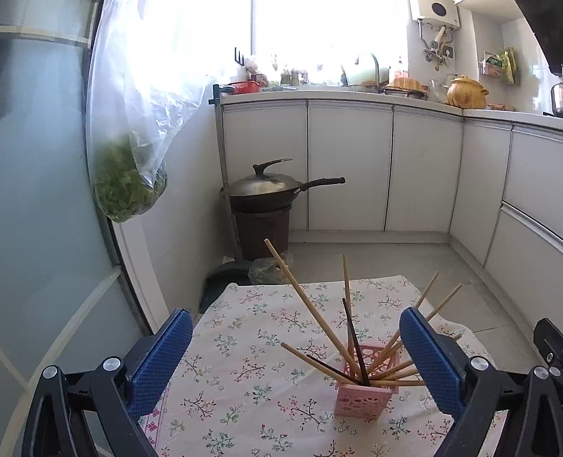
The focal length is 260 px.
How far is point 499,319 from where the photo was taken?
0.682m

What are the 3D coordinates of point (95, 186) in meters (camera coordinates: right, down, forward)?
(-0.214, -0.051, 0.233)

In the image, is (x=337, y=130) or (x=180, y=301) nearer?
(x=180, y=301)

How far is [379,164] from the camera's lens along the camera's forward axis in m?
1.131

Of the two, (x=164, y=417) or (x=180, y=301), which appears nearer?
(x=164, y=417)

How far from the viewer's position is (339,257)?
3.992 ft

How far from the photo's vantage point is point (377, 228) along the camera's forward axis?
4.182 ft

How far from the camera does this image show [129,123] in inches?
8.56

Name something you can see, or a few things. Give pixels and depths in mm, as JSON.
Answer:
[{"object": "desk", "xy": [256, 425], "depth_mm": 284}]

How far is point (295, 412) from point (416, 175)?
1179mm

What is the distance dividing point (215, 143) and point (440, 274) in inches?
47.27

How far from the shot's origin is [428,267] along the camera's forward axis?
3.549 ft

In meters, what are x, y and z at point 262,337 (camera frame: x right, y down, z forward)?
(-0.038, 0.203, 0.447)

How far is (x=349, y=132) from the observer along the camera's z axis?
3.572 ft

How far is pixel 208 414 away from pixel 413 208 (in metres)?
1.262

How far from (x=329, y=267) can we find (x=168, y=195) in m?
0.762

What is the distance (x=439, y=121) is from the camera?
3.273 ft
